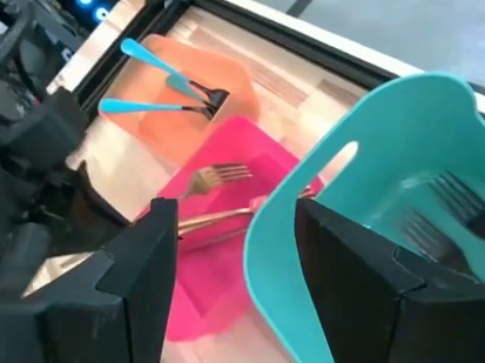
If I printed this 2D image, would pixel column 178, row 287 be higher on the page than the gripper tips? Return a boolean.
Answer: False.
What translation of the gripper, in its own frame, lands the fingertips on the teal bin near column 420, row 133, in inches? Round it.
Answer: Using the gripper's own axes, the move from the fingertips to the teal bin near column 420, row 133 is 6 inches right, 1 inch down and 7 inches forward.
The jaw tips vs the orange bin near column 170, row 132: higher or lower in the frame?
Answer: The jaw tips are lower in the frame.
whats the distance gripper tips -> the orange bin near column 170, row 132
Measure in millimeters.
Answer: Approximately 405 millimeters.
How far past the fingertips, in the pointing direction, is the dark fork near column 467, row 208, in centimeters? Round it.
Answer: 16 centimeters in the pointing direction.
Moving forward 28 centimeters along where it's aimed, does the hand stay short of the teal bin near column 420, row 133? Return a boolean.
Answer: False
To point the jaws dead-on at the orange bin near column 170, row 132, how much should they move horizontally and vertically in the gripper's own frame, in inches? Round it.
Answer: It's 2 inches left and 4 inches down in the gripper's frame.
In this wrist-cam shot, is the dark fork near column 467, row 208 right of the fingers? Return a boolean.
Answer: True
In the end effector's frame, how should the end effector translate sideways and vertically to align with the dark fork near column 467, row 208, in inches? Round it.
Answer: The sideways and vertical offset from the gripper's axis to the dark fork near column 467, row 208 is 7 inches right and 3 inches down.
